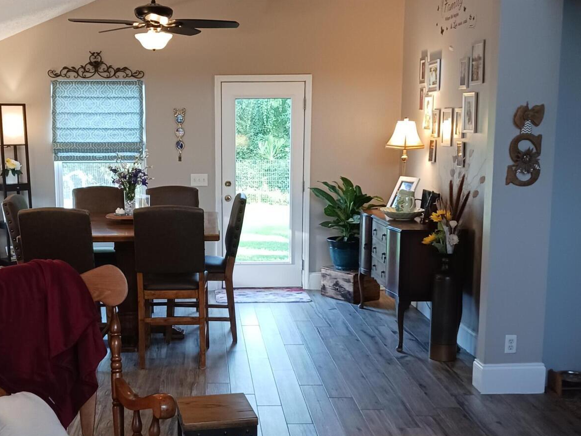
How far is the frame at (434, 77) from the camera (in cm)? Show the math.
Edges: (433, 59), (433, 91)
Real span ≈ 27.3 cm
Apparent span = 91 − 59 = 32 px
Focal length ≈ 770 px
Depth = focal length × real span ÷ apparent span = 770 × 27.3 ÷ 32 = 656.9 cm
